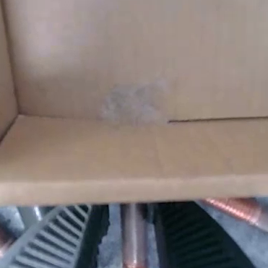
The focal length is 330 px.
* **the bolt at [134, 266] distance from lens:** 0.122 m
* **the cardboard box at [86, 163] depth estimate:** 0.087 m
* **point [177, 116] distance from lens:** 0.114 m
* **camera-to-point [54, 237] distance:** 0.096 m
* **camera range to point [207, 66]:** 0.110 m
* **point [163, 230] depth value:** 0.101 m
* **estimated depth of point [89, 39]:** 0.106 m
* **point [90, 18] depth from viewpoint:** 0.104 m
